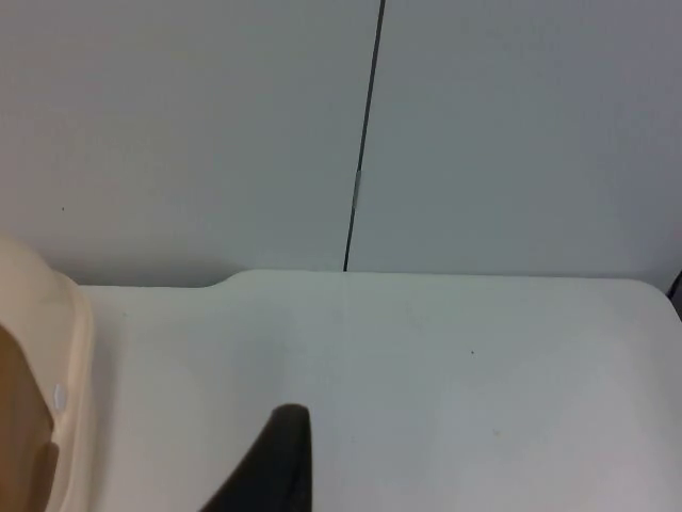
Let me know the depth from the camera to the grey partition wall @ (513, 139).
0.621 m
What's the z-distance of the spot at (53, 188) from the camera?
0.638 m
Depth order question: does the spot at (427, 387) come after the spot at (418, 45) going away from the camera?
Yes
